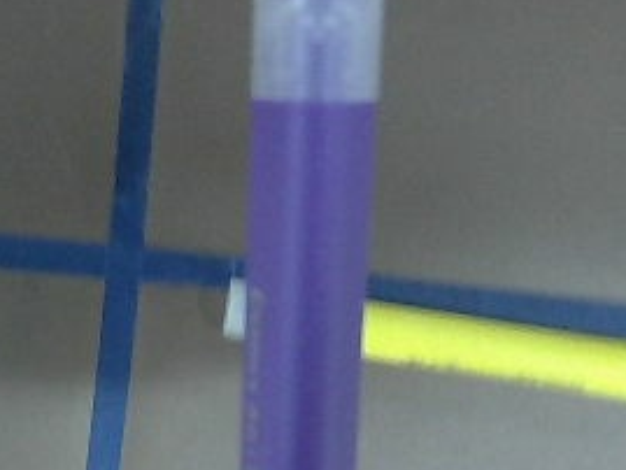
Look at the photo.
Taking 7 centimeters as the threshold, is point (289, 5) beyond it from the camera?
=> yes
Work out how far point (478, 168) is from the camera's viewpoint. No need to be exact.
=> 34 centimeters
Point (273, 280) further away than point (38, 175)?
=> no
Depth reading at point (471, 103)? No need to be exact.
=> 34 centimeters
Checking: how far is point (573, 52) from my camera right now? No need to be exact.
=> 34 centimeters
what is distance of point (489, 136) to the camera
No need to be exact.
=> 34 centimeters
